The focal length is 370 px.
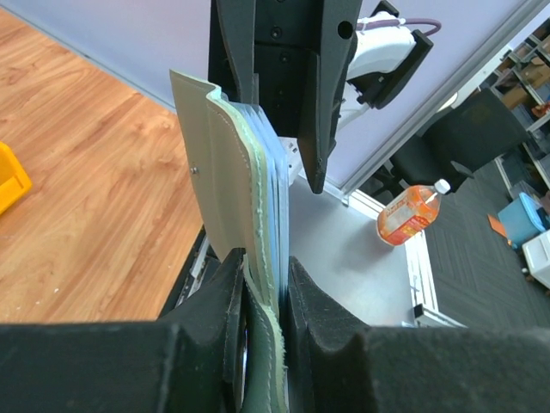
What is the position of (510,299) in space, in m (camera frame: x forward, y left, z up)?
(2.969, -1.890, -0.751)

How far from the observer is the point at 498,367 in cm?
3.2

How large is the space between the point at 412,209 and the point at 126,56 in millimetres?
766

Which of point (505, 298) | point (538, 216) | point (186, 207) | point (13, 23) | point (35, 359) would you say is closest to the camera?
point (35, 359)

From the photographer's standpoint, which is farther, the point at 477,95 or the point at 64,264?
the point at 477,95

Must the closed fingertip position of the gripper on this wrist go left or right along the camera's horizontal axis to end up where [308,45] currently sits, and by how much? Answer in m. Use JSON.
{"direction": "right", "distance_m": 0.020}

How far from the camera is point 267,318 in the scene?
0.109 meters

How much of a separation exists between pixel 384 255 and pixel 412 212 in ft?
0.423

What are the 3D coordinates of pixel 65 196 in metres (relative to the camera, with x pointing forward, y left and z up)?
(0.575, 0.328, 0.015)

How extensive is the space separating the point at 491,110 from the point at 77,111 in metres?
2.468

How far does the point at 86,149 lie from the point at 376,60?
50.5 centimetres

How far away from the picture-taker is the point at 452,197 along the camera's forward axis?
11.856 ft

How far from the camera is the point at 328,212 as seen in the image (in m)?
0.915

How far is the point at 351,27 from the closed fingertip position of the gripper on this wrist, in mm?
117

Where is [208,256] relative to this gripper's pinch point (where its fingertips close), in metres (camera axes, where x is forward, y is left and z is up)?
(0.501, 0.115, -0.068)

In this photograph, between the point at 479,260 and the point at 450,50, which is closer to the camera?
the point at 450,50

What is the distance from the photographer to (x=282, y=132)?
22.3cm

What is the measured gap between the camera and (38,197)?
0.550 metres

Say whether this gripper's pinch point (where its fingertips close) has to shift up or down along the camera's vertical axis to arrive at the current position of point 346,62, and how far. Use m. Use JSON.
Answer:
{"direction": "up", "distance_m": 0.090}

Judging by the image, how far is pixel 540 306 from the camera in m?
3.179

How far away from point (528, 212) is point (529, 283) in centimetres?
74.6

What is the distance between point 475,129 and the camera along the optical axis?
2407 millimetres

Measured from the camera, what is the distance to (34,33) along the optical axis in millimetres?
760

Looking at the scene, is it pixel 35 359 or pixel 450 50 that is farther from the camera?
pixel 450 50

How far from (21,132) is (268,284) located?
657mm

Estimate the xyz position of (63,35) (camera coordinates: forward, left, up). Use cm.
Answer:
(85.7, 49.6, 39.9)

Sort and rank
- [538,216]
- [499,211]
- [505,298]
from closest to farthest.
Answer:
[505,298] → [538,216] → [499,211]
